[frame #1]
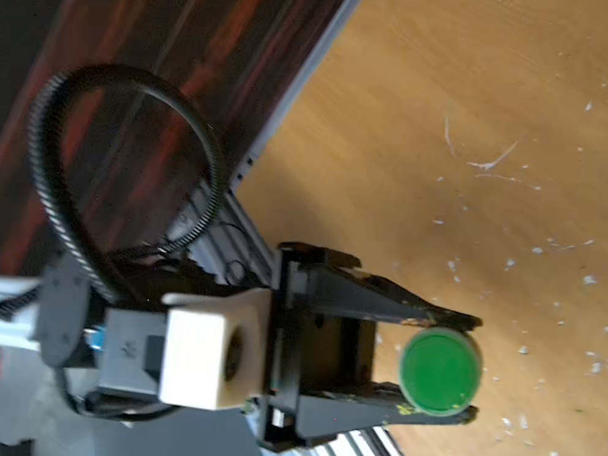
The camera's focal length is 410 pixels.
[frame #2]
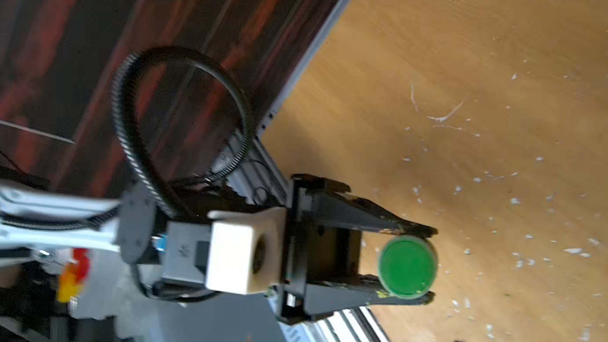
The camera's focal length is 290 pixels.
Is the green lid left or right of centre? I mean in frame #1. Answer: right
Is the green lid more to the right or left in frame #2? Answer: right
